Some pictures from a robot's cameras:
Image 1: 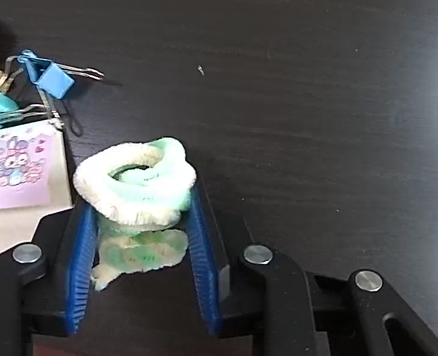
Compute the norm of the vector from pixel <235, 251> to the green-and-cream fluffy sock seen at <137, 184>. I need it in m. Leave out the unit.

0.036

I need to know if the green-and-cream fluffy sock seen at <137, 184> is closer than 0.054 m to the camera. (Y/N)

N.

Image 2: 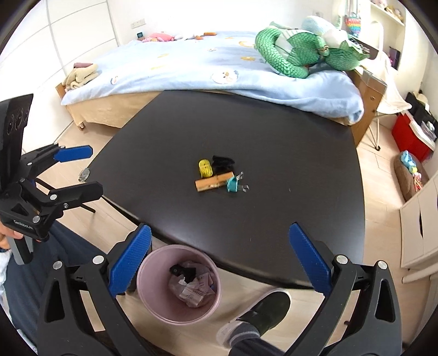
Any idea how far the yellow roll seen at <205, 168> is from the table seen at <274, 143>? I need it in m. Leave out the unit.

0.147

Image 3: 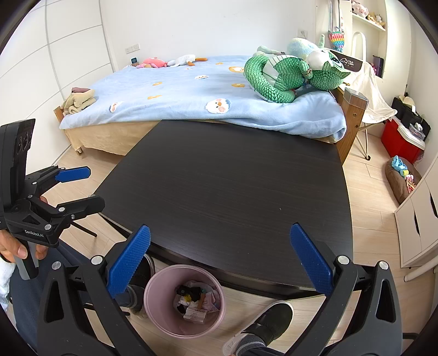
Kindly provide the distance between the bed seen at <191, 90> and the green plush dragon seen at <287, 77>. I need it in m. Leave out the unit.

0.435

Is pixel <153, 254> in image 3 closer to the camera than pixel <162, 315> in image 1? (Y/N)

N.

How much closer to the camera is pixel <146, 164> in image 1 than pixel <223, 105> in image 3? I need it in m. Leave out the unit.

0.387

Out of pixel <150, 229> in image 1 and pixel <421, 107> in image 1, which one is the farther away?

pixel <421, 107> in image 1

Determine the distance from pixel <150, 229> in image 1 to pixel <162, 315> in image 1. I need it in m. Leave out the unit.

0.057

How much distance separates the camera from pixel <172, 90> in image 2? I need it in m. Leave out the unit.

0.494

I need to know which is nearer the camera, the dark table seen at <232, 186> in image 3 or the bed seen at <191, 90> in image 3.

dark table

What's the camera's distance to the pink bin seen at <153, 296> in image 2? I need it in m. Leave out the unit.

0.348

